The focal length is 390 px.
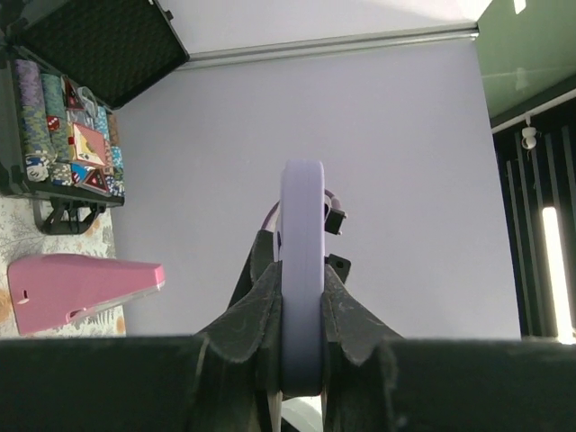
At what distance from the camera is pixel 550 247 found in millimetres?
2372

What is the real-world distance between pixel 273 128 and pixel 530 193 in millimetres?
2355

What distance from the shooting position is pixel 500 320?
2.964 feet

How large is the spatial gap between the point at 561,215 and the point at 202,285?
234.3 cm

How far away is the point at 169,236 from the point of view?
37.03 inches

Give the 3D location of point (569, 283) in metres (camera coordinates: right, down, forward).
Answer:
(1.733, 0.413, 2.267)

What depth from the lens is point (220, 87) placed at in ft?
3.116

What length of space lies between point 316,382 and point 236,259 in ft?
2.789

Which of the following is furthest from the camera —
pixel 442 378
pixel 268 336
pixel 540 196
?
pixel 540 196

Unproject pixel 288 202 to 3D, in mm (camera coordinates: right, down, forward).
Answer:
(0, -4, 115)

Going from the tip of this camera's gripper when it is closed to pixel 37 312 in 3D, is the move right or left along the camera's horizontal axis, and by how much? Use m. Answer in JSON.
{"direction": "left", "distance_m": 0.367}

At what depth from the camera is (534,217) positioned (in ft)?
8.388

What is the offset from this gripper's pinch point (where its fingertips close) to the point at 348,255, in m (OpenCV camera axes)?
(0.141, 0.074, 0.774)

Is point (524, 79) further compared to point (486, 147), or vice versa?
point (524, 79)

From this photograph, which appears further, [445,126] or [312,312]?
[445,126]

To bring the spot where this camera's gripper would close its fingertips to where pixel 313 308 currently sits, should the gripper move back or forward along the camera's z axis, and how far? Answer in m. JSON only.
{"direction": "back", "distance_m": 0.046}

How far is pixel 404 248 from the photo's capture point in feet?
3.017

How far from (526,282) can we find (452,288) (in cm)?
221.6

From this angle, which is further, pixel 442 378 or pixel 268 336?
pixel 268 336

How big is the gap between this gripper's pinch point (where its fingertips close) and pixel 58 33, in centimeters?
65.2

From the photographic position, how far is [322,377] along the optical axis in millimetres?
96

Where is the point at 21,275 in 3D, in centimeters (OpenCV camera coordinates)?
(-38.2, 8.6, 57.0)

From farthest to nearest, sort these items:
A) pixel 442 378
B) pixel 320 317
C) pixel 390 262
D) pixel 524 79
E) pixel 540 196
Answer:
pixel 540 196
pixel 524 79
pixel 390 262
pixel 320 317
pixel 442 378

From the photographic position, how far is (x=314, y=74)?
0.947 m

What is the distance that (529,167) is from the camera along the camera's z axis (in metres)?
2.546

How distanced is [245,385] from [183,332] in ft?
3.109

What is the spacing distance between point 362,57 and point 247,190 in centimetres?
43.2
